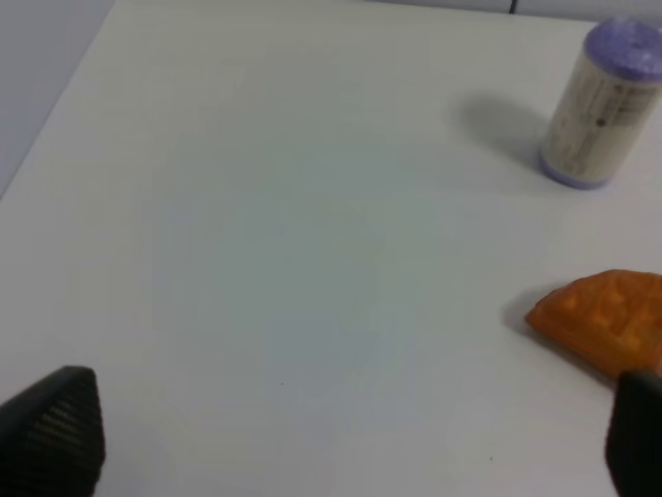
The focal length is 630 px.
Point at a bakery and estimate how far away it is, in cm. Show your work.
Pixel: (605, 316)
Opposite edges: (593, 274), (593, 367)
Apparent size = 367 - 274 = 93 px
True size ≈ 6.2 cm
Depth = focal length * true size / apparent size = 630 * 6.2 / 93 = 42.0 cm
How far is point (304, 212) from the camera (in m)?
0.492
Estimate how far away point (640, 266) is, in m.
0.465
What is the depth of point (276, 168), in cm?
52.2
